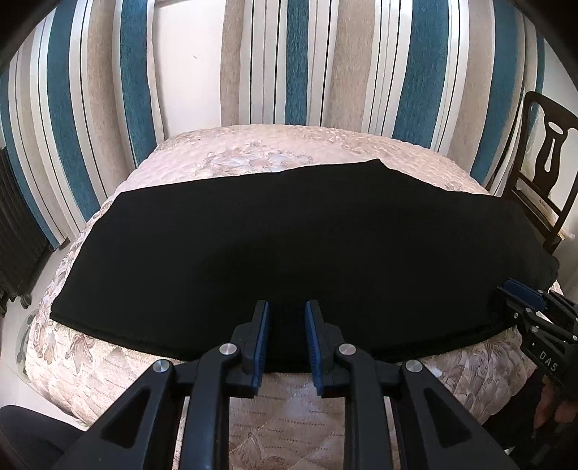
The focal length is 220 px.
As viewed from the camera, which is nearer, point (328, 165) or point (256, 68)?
point (328, 165)

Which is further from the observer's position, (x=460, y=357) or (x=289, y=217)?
(x=289, y=217)

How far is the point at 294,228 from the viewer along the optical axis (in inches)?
6.50

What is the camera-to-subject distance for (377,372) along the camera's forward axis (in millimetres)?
63

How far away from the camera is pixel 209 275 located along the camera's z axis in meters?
0.13

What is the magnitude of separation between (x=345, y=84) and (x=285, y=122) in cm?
19.0

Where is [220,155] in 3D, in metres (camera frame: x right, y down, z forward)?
(-0.092, -0.131, 0.288)

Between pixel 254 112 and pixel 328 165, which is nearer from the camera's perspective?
pixel 328 165

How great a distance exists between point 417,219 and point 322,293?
12.8 centimetres

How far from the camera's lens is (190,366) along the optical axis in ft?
0.23

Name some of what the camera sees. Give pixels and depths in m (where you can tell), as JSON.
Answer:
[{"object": "dark wooden chair", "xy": [542, 174]}, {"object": "beige quilted bed", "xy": [289, 408], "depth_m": 0.091}, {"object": "round scale", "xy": [23, 336]}]

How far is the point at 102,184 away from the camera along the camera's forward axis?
0.55 metres

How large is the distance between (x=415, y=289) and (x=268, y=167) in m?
0.21

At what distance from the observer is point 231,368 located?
2.78 inches

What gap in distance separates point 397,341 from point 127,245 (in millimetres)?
203

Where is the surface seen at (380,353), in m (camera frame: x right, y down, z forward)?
(0.052, 0.057, 0.104)

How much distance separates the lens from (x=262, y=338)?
0.09 meters

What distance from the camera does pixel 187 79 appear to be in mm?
446
